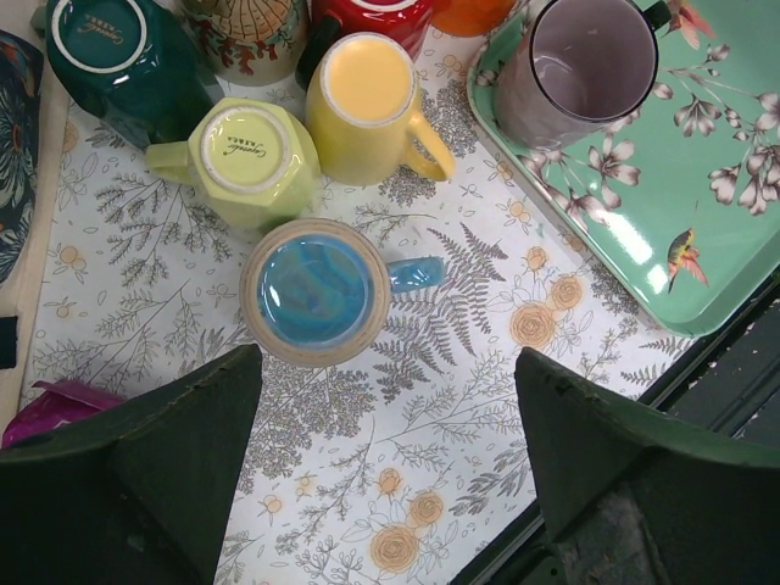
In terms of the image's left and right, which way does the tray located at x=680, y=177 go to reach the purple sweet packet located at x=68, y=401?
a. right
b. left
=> b
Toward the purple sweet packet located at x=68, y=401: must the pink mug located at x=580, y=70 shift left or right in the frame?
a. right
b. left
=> b
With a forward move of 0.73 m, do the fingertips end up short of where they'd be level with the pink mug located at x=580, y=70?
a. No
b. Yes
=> a
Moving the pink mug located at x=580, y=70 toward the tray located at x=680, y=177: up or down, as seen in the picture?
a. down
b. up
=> a
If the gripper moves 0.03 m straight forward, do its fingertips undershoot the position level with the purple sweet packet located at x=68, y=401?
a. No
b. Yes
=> b
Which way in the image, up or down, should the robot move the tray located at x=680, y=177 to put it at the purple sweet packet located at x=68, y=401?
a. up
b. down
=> b
